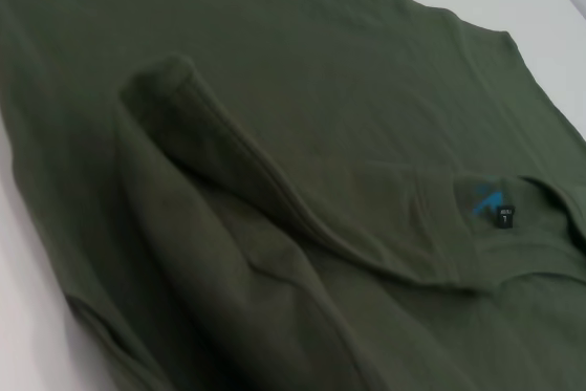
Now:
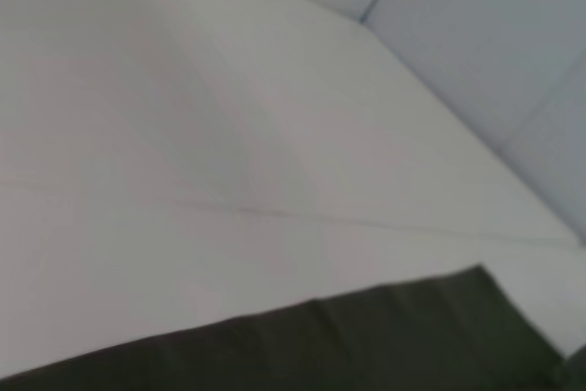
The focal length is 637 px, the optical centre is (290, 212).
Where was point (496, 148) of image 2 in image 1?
out of view
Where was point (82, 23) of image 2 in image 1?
out of view
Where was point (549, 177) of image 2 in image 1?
out of view
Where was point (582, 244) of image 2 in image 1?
out of view
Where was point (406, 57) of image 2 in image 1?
out of view
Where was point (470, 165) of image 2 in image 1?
out of view
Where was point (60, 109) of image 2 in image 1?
out of view
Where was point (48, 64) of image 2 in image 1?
out of view
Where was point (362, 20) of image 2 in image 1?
out of view
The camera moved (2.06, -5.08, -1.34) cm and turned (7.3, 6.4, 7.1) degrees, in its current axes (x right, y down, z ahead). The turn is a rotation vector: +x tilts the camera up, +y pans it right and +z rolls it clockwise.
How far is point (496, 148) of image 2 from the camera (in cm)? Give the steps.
Same point in image 1: out of view, so can't triangulate
Depth ≈ 96.9 cm
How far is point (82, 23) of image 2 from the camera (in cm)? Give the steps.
Same point in image 1: out of view, so can't triangulate
Depth ≈ 53.7 cm
